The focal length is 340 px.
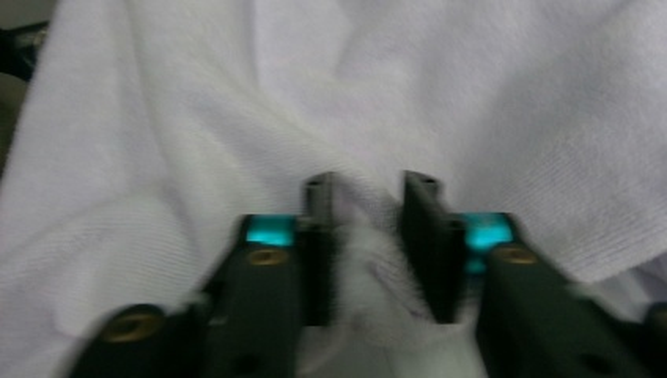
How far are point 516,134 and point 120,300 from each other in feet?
0.507

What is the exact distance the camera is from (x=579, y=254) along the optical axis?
0.096m

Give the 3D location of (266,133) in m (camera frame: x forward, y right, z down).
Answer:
(0.135, -0.026, -0.022)

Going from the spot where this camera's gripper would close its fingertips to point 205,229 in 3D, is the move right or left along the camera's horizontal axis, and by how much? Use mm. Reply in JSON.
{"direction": "left", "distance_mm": 57}

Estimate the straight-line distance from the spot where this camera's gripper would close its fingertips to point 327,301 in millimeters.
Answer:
36

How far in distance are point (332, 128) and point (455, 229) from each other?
0.092 metres

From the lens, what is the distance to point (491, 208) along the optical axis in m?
0.120

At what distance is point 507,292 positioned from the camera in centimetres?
6.2

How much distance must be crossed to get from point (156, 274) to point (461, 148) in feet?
0.423

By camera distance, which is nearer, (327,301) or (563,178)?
(327,301)

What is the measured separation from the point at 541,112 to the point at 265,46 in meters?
0.130

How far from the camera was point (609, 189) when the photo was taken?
0.097 metres

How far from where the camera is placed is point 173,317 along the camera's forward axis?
0.189ft

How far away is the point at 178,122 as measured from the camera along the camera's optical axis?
147 mm

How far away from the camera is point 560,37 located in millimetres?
138

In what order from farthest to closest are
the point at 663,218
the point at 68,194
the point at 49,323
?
the point at 68,194 > the point at 49,323 > the point at 663,218

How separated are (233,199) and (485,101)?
11.3cm

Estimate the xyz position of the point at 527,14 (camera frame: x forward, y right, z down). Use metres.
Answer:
(0.146, 0.084, -0.075)

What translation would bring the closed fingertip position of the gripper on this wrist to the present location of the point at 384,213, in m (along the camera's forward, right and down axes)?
(0.008, 0.009, 0.000)

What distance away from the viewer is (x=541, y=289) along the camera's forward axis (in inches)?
2.42

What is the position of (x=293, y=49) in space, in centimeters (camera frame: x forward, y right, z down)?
(17.4, -2.0, -7.2)

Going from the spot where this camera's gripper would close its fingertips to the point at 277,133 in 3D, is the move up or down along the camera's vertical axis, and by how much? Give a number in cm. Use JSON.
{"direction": "up", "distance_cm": 3.0}

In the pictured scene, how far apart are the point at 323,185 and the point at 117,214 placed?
94 mm

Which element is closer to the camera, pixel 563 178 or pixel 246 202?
pixel 563 178

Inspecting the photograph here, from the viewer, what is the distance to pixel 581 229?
98 mm

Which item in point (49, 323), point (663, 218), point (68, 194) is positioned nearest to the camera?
point (663, 218)

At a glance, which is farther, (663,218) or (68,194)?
(68,194)
